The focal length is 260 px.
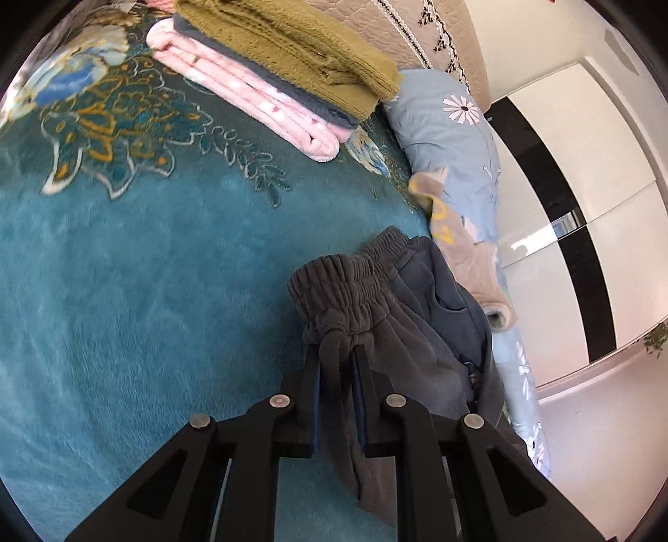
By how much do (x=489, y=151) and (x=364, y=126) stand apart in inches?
18.21

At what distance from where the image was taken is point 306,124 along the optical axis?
0.264 metres

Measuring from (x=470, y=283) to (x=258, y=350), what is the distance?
1.734ft

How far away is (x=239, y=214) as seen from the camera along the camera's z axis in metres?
0.173

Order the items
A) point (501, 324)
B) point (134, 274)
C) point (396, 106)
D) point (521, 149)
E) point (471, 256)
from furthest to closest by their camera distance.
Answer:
point (521, 149) → point (396, 106) → point (471, 256) → point (501, 324) → point (134, 274)

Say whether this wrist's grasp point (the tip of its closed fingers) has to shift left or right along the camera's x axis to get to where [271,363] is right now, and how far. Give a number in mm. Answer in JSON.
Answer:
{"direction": "left", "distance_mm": 37}

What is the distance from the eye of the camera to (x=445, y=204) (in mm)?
561

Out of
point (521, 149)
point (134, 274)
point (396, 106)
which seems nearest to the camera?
point (134, 274)

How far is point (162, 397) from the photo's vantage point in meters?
0.092

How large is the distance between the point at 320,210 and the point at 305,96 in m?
0.142

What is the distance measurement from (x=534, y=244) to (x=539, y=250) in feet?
0.188

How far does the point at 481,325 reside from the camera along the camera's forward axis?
266mm

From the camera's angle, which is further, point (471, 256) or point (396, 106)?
point (396, 106)

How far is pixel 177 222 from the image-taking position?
132 millimetres

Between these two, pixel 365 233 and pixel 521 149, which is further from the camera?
pixel 521 149

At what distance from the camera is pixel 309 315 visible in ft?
0.467

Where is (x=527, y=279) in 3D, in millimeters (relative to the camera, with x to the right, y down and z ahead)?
(1292, -48, 1362)

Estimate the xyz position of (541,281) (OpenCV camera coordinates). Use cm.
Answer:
(138.1, -3.1, 130.2)

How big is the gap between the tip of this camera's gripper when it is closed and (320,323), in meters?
0.018

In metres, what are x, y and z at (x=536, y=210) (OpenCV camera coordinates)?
(1.314, -0.490, 1.229)

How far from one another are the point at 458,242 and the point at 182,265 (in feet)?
1.858

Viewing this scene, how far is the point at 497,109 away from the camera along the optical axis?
117.6 cm

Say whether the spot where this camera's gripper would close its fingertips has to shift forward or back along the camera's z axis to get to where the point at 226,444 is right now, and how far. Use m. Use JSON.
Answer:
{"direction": "back", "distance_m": 0.070}

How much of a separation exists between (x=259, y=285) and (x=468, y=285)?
1.655 ft

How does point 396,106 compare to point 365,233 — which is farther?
point 396,106

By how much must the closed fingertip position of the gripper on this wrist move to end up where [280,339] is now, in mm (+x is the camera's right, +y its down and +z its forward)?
(-34, -1, 29)

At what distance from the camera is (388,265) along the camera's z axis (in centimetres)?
26.5
